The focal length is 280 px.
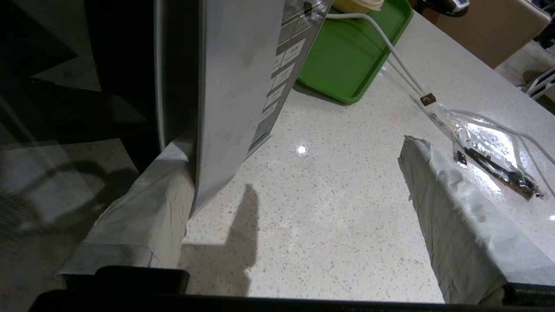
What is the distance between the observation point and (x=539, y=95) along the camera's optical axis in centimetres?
163.0

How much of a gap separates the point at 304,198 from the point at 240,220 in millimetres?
74

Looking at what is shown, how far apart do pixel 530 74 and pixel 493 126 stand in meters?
2.216

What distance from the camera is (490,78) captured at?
53.3cm

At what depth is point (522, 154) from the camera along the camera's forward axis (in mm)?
448

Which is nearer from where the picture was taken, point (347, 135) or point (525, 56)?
point (347, 135)

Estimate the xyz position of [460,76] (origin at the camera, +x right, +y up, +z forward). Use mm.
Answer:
(329, 145, 501)

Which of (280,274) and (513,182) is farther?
(513,182)

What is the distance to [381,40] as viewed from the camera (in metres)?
0.476

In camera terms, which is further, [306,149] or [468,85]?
[468,85]

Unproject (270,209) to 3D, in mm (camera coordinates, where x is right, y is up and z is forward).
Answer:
(-9, -54, 283)

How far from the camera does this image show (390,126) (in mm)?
396

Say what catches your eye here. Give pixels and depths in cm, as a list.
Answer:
- green tray (347, 60): 42.7 cm

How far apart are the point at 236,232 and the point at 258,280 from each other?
47 millimetres

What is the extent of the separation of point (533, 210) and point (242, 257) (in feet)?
1.390

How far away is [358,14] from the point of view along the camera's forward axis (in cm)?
45.2

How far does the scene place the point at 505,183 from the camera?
404 mm

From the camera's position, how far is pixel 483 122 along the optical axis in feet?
1.479
